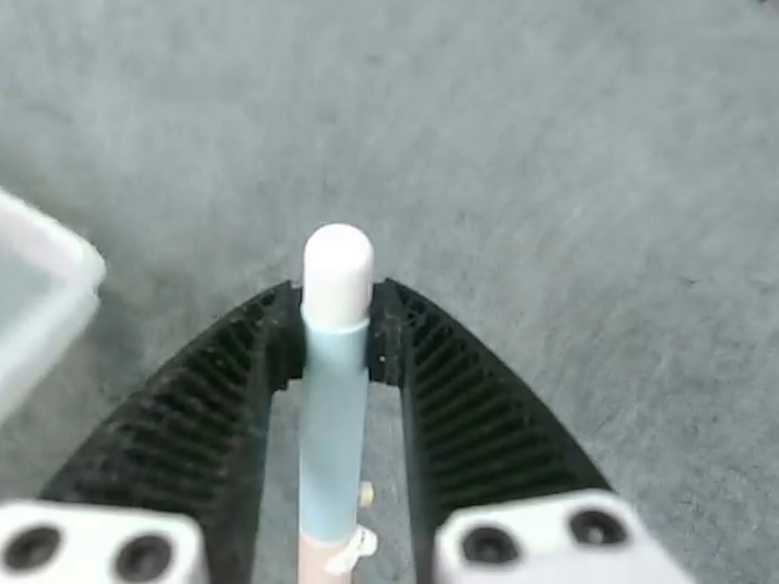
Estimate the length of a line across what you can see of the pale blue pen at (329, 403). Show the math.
True span ~ 1.3 cm
Edges: (301, 403), (366, 404)
Span in pixels = sqrt((366 - 301)**2 + (404 - 403)**2) = 65 px
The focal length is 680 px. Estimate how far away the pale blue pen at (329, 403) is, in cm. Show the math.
Distance from the camera = focal length * true span / span in pixels = 680 * 1.3 / 65 = 13.6 cm
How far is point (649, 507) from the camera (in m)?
0.31
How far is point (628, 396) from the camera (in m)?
0.32
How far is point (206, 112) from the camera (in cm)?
31.0
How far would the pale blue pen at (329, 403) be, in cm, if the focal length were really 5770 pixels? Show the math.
Distance from the camera = focal length * true span / span in pixels = 5770 * 1.3 / 65 = 115.4 cm
